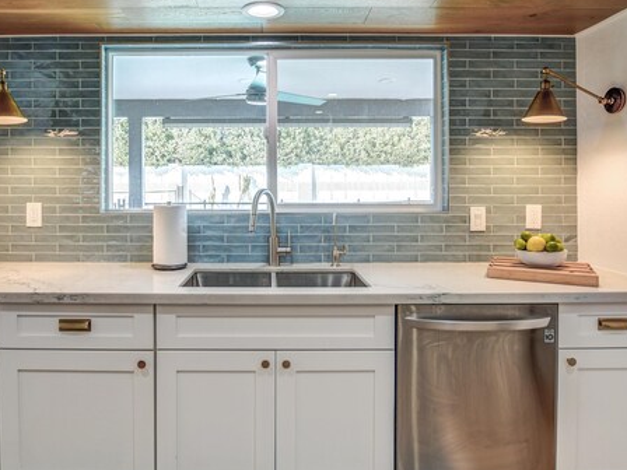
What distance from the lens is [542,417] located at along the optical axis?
1.90 m

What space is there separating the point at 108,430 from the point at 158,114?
4.87 feet

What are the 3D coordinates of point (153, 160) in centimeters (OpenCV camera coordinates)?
(-81, -38, 248)

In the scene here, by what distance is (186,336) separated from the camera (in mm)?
1786

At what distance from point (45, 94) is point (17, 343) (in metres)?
1.25

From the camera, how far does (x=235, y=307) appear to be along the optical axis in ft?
5.87

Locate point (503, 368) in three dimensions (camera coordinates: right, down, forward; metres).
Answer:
(0.68, 0.48, 1.88)

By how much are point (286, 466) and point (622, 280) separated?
1.51m

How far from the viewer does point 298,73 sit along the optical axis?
251cm

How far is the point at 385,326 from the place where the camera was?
1.84 meters

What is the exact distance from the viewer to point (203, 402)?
1.80m

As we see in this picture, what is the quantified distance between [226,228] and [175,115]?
2.07ft

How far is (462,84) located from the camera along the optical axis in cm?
249

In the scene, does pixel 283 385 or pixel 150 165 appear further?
pixel 150 165

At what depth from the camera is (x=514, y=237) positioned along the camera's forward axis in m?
2.54

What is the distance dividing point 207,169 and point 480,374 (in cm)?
154

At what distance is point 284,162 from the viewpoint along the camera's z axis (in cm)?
251

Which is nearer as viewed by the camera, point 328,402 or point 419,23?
point 328,402

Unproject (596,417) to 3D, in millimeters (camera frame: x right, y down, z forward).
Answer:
(1026, 664, 1935)

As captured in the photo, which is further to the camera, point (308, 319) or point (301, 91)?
point (301, 91)

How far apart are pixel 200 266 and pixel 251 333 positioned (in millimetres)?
667
